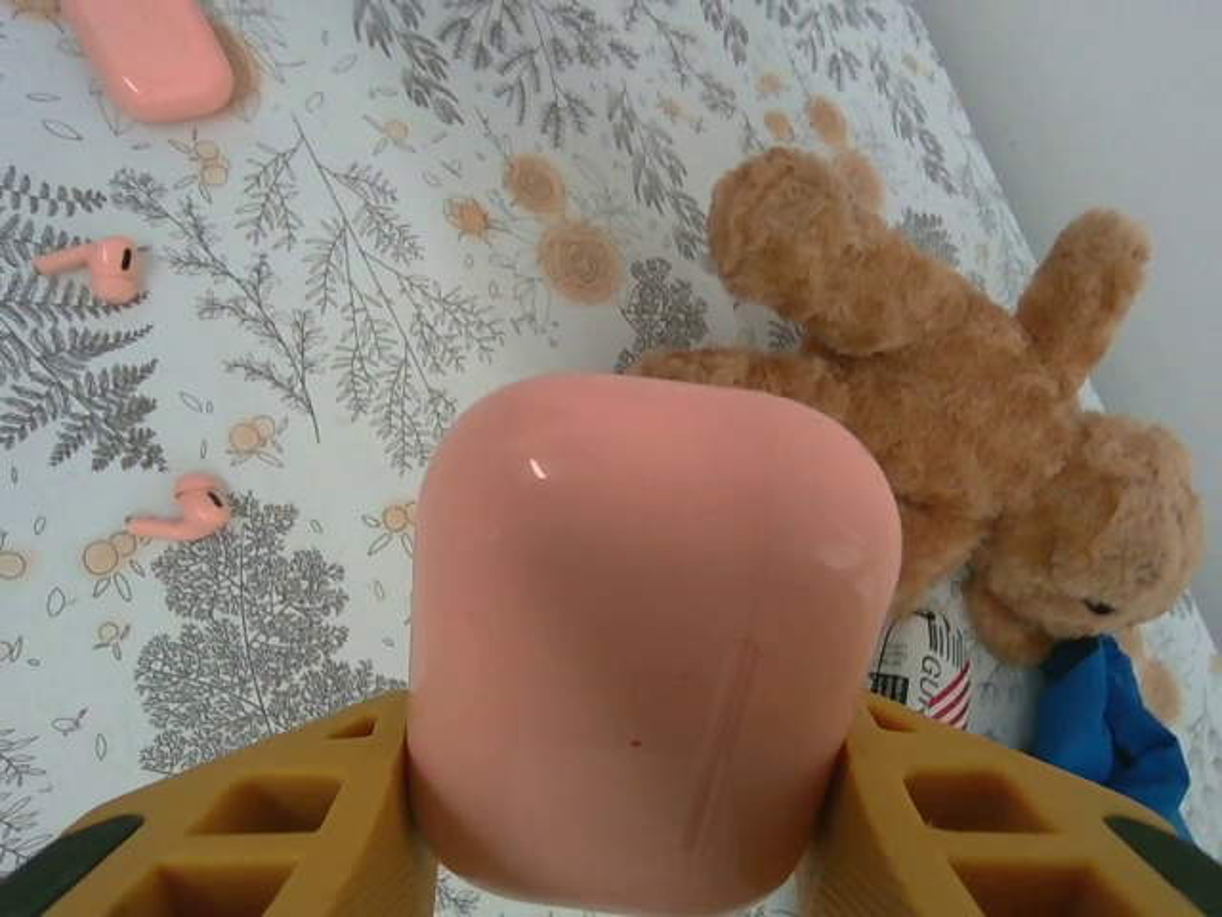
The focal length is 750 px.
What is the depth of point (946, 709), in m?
0.343
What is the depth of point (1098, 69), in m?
0.466
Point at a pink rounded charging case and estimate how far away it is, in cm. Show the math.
Location: (659, 562)
Endpoints: (413, 621), (863, 670)
Apparent span = sqrt((863 - 413)**2 + (670 - 621)**2) = 453 px
True span ~ 4.2 cm
Distance = focal length * true span / apparent span = 750 * 4.2 / 453 = 7.0 cm
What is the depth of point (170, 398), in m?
0.267
